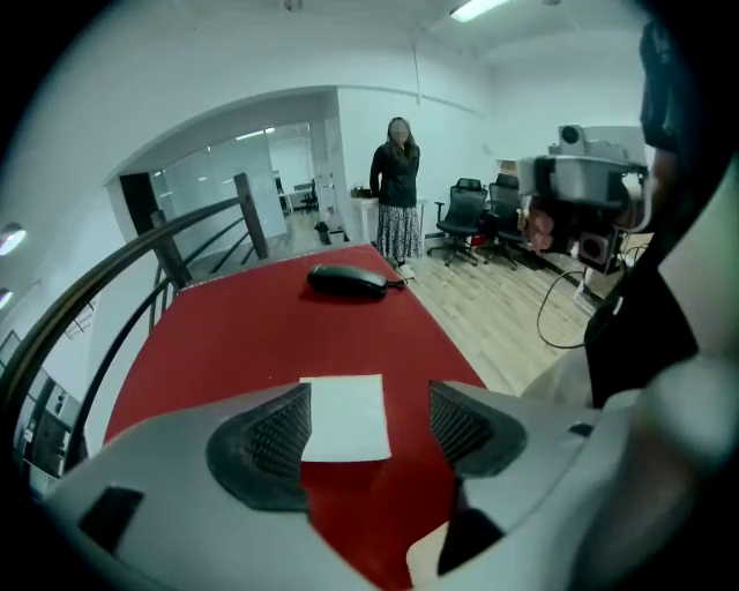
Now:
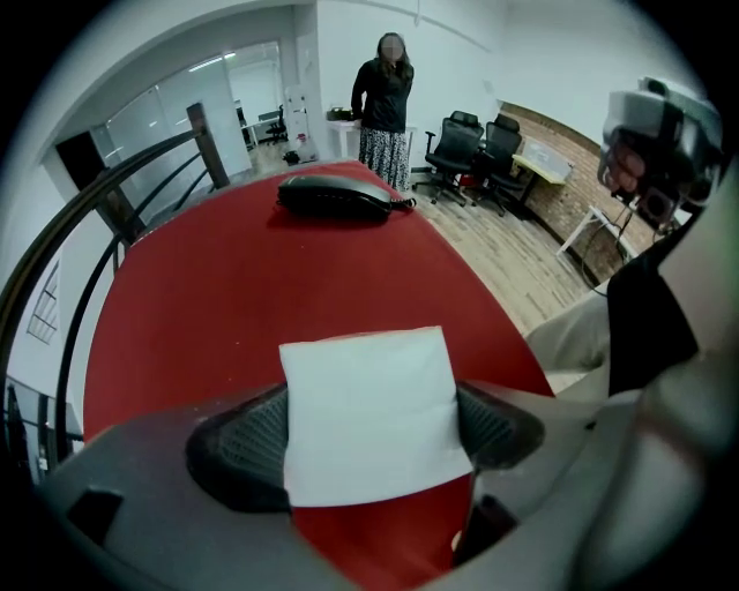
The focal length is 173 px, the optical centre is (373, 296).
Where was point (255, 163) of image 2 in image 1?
[290, 228]
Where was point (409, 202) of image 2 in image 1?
[401, 282]
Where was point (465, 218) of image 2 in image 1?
[478, 277]
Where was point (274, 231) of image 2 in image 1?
[303, 303]
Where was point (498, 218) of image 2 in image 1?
[510, 272]
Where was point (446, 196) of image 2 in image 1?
[459, 258]
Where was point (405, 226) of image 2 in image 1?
[398, 302]
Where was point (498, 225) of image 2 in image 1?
[511, 279]
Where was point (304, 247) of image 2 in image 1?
[323, 318]
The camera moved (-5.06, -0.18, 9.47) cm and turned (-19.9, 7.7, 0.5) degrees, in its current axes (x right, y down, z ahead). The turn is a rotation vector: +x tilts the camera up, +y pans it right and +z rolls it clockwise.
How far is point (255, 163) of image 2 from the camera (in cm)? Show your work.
In image 1: (290, 228)
Lens distortion: too large to triangulate
Estimated depth ≈ 280.8 cm
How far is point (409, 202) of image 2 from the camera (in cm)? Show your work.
In image 1: (401, 282)
Lens distortion: too large to triangulate
Estimated depth ≈ 30.1 cm
